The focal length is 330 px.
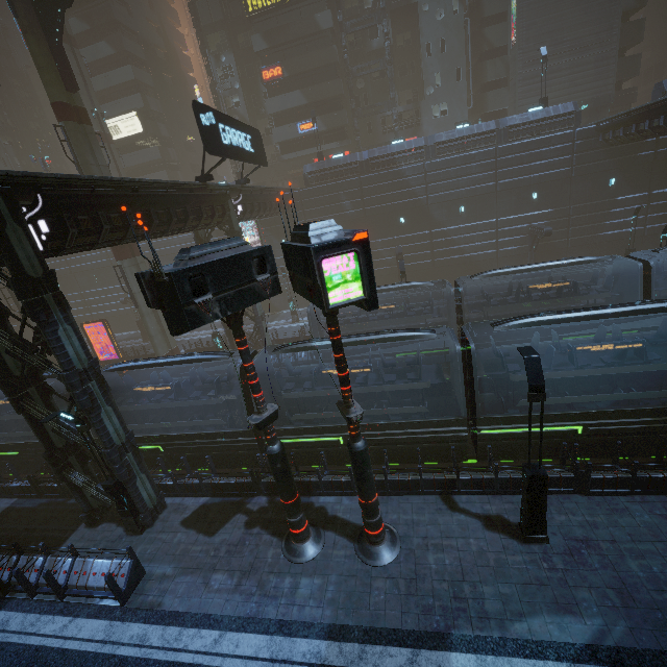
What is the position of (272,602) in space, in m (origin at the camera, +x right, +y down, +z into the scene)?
(-1.71, 7.54, 9.34)

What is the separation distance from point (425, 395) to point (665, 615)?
28.6 ft

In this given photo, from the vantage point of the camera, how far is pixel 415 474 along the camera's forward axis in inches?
468

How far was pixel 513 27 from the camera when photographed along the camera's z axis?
159 feet

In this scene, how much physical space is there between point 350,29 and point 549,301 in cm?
3763

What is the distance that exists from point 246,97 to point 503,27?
29.9m

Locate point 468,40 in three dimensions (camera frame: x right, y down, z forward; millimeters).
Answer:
(15201, -33043, 37562)

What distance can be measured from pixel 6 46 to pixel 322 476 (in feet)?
275

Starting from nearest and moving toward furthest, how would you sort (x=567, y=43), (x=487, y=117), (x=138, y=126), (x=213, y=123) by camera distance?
(x=213, y=123)
(x=567, y=43)
(x=487, y=117)
(x=138, y=126)

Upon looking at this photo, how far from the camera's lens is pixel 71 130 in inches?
855

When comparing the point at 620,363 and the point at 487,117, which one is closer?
the point at 620,363

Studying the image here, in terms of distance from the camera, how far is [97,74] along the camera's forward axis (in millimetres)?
43562

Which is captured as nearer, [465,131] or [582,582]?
[582,582]

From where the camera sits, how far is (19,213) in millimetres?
9477

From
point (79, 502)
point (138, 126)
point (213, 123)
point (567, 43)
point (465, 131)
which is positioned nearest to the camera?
point (79, 502)

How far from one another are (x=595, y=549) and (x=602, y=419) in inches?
160

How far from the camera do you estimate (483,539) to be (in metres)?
9.86

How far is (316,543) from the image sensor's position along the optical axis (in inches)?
417

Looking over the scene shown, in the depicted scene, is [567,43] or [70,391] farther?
[567,43]

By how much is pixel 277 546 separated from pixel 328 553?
1771mm

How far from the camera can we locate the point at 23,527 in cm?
1388

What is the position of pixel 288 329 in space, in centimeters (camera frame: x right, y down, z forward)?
(-426, -34, 3131)

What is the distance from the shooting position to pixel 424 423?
12.2 m
